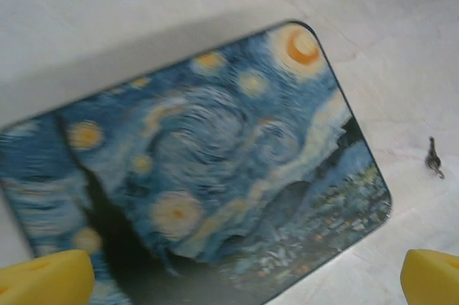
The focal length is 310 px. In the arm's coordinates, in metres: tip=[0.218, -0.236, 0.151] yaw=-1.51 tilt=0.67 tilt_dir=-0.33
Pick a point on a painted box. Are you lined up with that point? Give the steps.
Painted box: at (218, 188)
Going straight down, the gripper lands at: (210, 240)
Gap right in the image ≈ 0.004 m
Gap up in the image ≈ 0.025 m
Image right, in the arm's axes = (cos(yaw), sin(yaw)) = (cos(-1.51), sin(-1.51)) = (0.061, -0.998)
Image up, in the arm's axes = (-sin(yaw), cos(yaw)) = (0.998, 0.061)
Move = gap right * image right + gap up * image up = 0.004 * (0.061, -0.998) + 0.025 * (0.998, 0.061) = (0.025, -0.002) m
Goal = tip + move = (0.218, -0.236) + (0.025, -0.002) = (0.243, -0.238) m
Distance to move = sqrt(0.025^2 + (-0.002)^2) = 0.025 m
Lined up (within 0.02 m)? 0.025 >= 0.02, so no
